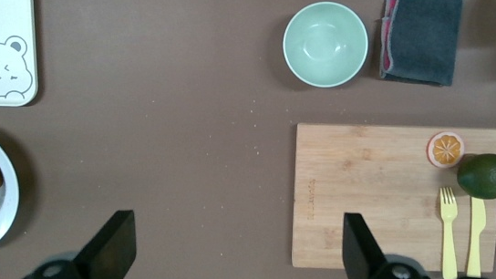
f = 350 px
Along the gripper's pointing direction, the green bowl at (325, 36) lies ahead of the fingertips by 38 centimeters.
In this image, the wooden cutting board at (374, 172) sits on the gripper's right.
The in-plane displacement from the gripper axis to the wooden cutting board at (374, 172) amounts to 19 centimeters right and 11 centimeters down.
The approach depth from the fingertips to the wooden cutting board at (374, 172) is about 38 centimeters.
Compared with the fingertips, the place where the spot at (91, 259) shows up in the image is lower.
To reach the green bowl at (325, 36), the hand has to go right.
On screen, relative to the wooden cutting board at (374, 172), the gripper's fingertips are lower.
